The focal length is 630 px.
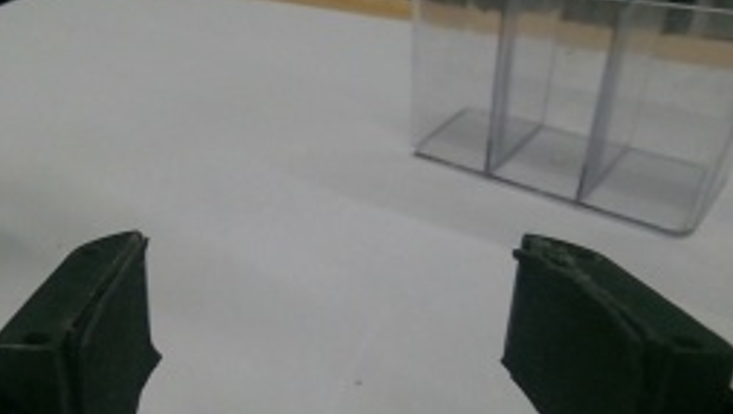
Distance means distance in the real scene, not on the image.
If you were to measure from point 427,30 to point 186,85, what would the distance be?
0.186m

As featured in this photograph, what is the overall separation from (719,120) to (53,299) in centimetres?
22.5

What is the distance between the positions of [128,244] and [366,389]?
13.0 centimetres

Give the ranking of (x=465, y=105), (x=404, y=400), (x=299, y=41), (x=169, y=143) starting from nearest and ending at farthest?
(x=404, y=400), (x=465, y=105), (x=169, y=143), (x=299, y=41)

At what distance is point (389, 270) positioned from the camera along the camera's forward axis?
0.250 metres

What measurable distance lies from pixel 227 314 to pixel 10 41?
38.4 centimetres

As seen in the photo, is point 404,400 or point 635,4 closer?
point 404,400

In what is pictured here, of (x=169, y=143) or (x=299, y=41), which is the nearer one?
(x=169, y=143)

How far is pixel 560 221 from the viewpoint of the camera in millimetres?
273

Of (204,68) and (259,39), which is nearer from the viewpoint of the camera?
(204,68)

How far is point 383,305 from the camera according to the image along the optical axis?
234 mm

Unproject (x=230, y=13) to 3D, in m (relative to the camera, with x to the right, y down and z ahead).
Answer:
(-0.110, -0.155, 0.509)

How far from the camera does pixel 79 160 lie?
1.081ft

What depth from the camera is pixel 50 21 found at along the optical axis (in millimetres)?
515

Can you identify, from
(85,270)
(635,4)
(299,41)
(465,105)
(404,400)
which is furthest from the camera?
(299,41)

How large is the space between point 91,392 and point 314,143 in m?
0.271

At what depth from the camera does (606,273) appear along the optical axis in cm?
9.2

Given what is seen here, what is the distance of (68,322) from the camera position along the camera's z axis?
0.067 m

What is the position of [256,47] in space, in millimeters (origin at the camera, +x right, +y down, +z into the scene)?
(-78, -111, 447)

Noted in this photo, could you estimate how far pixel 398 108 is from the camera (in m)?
0.364

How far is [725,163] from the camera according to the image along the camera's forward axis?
0.252m

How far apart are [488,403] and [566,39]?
135 mm

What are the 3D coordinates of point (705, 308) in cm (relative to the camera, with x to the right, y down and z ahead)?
(11.5, 3.6, 23.1)
